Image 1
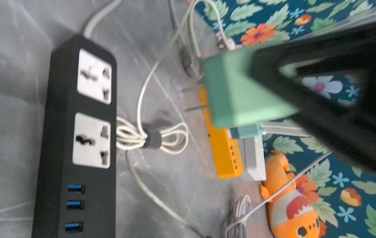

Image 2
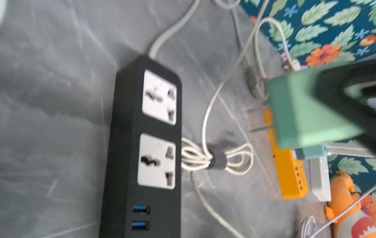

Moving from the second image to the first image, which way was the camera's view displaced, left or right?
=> Right.
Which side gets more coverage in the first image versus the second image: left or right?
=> Right.
